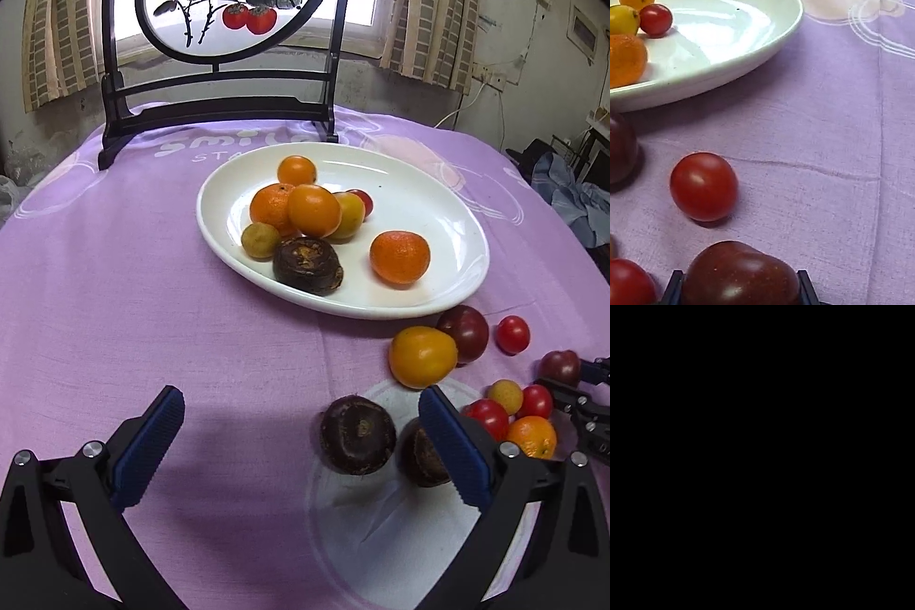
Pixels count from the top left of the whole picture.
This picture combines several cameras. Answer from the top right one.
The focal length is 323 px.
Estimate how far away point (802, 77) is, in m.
0.211
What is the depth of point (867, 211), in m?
0.149
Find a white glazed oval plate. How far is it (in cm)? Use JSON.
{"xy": [739, 13], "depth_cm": 26.5}
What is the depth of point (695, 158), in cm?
14.1
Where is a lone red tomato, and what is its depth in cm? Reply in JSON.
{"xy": [703, 185], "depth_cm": 13.5}
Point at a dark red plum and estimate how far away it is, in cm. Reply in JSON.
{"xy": [739, 298], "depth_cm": 9.3}
